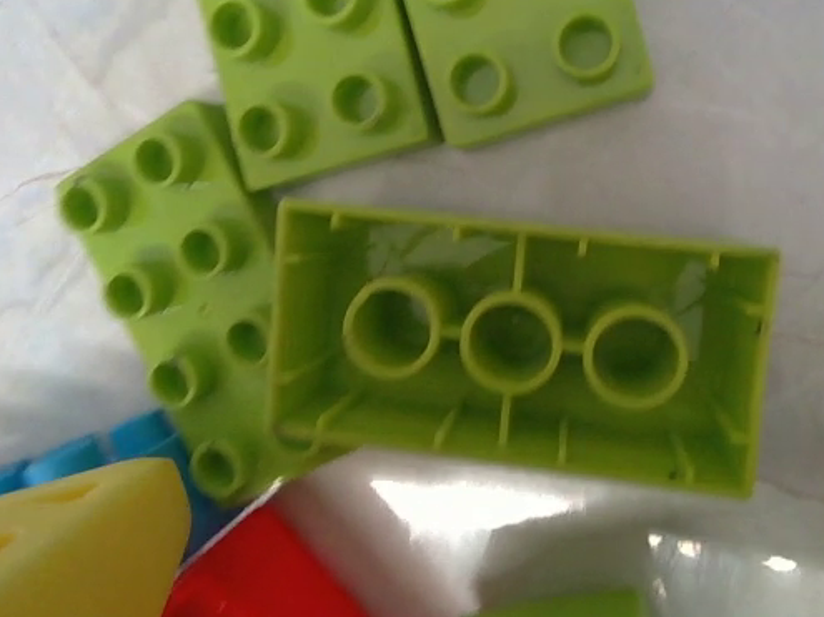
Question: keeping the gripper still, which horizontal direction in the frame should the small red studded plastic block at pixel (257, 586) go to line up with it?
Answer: Right.

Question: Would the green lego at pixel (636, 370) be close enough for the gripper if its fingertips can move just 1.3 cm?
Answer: No.

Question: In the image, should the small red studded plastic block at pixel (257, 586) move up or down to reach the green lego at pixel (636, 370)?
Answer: Up.

